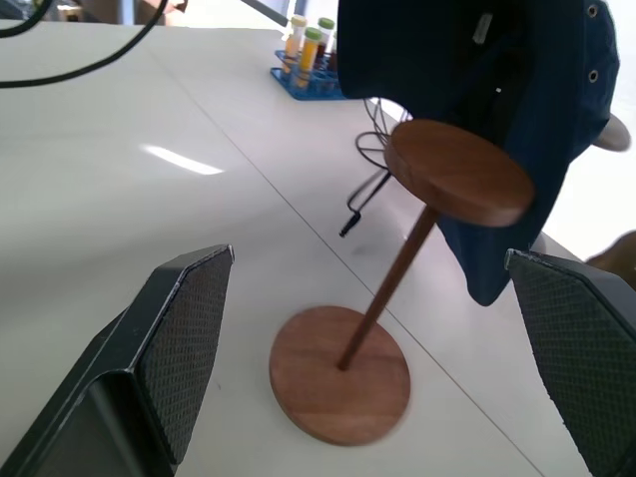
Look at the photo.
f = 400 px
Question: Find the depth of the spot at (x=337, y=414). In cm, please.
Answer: 34.7

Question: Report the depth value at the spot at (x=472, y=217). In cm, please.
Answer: 21.4

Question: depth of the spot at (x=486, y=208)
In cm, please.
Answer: 21.0

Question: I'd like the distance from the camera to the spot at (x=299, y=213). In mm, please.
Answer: 537

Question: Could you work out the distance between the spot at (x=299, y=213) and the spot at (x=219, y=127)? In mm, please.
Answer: 219

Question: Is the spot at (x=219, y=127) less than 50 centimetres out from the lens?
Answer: Nope

